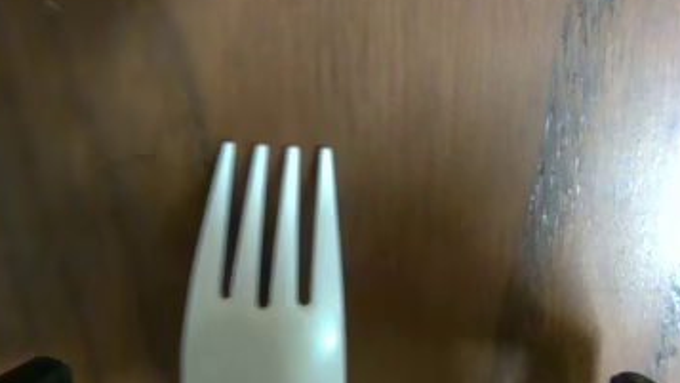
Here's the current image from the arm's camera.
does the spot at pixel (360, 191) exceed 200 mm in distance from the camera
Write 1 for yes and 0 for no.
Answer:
0
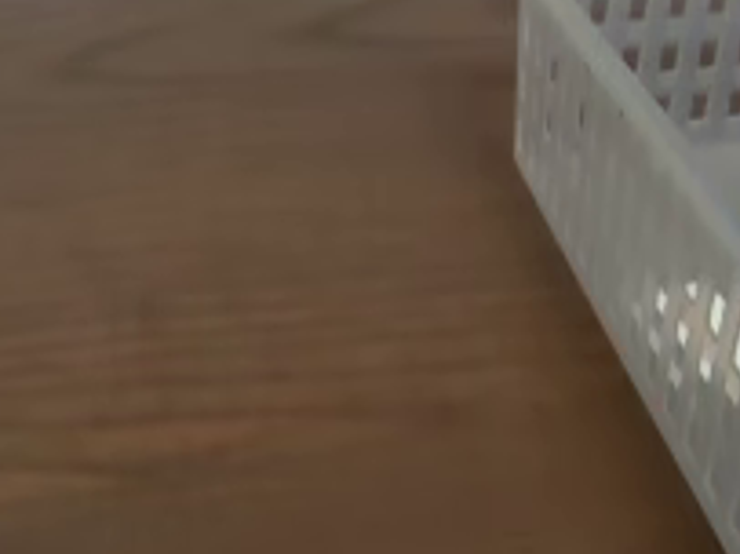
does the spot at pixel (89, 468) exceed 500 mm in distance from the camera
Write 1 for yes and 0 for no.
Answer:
0
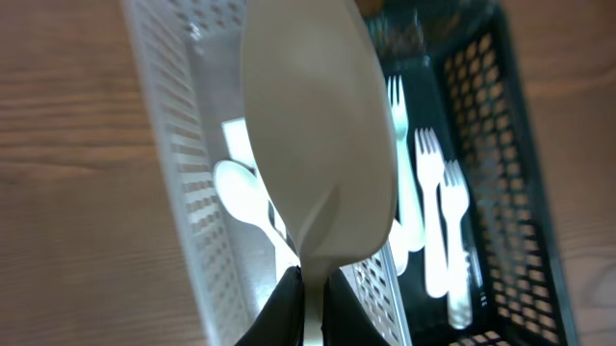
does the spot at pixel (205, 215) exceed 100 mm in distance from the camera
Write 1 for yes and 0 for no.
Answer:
1
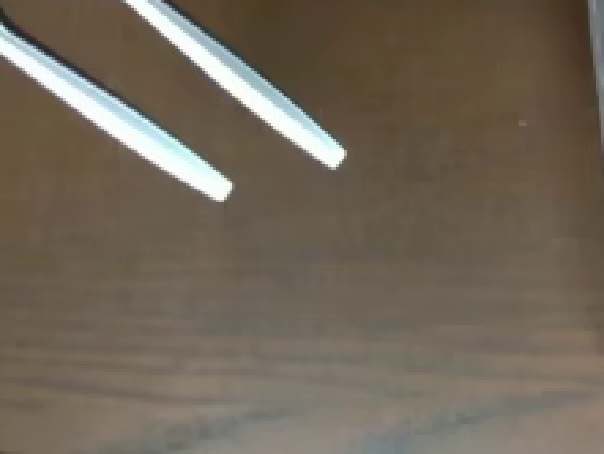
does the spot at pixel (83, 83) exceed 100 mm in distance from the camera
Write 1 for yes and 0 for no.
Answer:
1
